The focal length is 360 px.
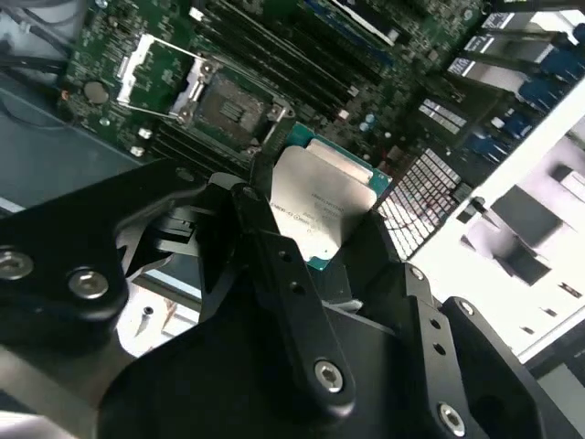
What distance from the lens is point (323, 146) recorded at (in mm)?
135

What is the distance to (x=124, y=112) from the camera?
13.56 inches

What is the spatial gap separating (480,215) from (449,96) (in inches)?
4.26

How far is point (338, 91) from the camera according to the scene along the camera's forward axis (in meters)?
0.333

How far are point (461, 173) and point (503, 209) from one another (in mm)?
100

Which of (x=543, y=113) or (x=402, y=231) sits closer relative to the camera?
(x=543, y=113)

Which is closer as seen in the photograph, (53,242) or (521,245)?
(53,242)

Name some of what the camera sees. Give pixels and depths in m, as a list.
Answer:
- black motherboard socket (233,105): 0.340 m
- cpu (322,203): 0.144 m

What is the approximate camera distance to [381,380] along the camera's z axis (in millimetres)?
75

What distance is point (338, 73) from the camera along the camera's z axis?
32.8 cm

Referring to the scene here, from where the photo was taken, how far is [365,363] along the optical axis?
77mm

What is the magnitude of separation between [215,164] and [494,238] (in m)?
0.334

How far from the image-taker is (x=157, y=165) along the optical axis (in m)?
0.102

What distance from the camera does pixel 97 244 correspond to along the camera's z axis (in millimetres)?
70

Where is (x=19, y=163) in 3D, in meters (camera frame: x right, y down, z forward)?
(-0.203, -0.041, 0.267)

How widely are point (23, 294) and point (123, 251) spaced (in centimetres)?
3.1

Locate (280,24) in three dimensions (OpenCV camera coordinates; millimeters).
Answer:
(-9, -166, 309)

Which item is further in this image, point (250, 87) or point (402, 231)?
point (250, 87)
